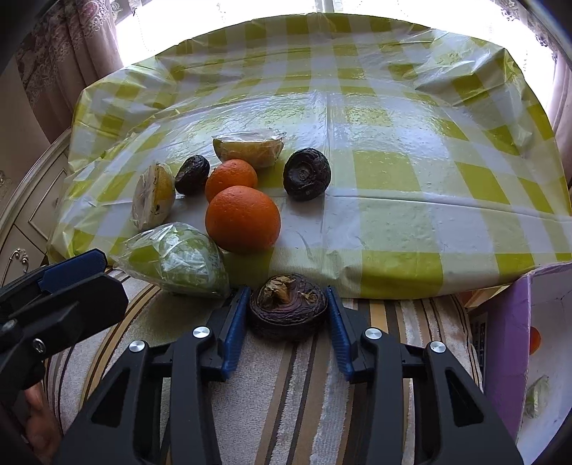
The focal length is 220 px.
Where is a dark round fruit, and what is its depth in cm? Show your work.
Pixel: (306, 170)
Opposite edges: (283, 180), (329, 167)
Apparent size = √((329 − 283)² + (180 − 167)²) = 48 px
Physical size ≈ 3.5 cm
Distance = focal length × physical size / apparent size = 220 × 3.5 / 48 = 16.0 cm
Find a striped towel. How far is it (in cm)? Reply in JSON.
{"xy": [286, 406], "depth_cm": 7.6}
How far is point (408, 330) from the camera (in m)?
0.108
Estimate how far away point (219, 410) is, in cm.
7.2
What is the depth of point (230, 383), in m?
0.082
